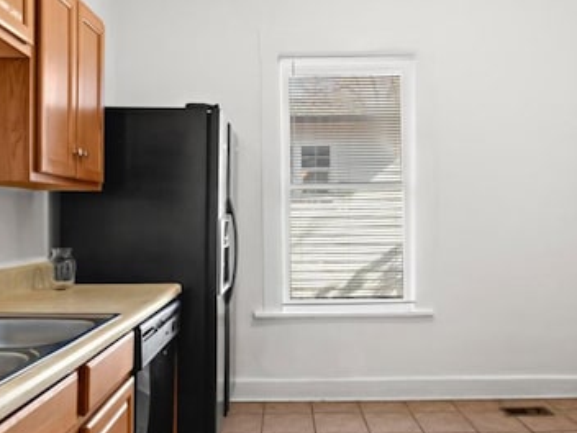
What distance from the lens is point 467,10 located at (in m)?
4.02

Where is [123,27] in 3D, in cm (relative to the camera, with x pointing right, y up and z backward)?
(-107, 123, -404)

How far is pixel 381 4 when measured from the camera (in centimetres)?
402

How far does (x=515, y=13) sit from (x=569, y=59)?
47cm

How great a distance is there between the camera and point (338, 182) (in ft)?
13.4

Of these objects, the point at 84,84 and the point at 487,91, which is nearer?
the point at 84,84

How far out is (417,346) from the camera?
4024mm

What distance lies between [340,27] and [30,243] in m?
2.34

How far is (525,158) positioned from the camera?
4.00 meters

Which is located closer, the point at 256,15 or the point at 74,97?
the point at 74,97

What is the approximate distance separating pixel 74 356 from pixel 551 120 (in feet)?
11.5

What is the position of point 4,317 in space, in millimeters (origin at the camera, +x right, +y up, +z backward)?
(-948, -337, -2096)

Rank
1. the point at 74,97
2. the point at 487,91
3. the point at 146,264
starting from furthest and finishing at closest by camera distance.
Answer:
the point at 487,91
the point at 146,264
the point at 74,97

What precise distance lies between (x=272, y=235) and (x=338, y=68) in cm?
119

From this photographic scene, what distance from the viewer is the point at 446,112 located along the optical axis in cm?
401

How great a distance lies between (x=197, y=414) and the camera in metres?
2.94

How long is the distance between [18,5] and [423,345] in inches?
121

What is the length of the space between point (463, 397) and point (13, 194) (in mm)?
2968

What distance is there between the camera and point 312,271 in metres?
4.11

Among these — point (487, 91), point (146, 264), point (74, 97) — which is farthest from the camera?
point (487, 91)

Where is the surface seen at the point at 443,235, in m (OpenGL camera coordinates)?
(1.03, -0.12, -4.02)

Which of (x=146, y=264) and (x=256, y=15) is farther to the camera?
(x=256, y=15)

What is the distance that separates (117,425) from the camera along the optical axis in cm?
192
